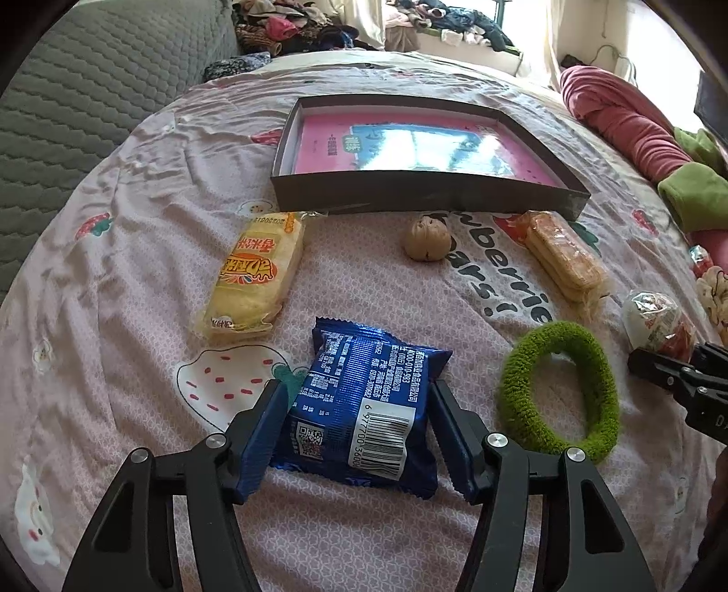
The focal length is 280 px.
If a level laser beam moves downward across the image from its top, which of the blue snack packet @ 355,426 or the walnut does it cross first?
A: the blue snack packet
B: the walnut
B
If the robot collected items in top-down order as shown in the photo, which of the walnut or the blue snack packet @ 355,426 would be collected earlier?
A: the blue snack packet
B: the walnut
B
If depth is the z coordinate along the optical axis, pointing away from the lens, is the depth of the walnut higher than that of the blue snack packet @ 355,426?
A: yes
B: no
A
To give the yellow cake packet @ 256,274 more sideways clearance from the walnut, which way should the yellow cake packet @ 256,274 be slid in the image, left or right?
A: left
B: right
A
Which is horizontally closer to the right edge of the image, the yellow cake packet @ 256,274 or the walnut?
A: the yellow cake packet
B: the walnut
B
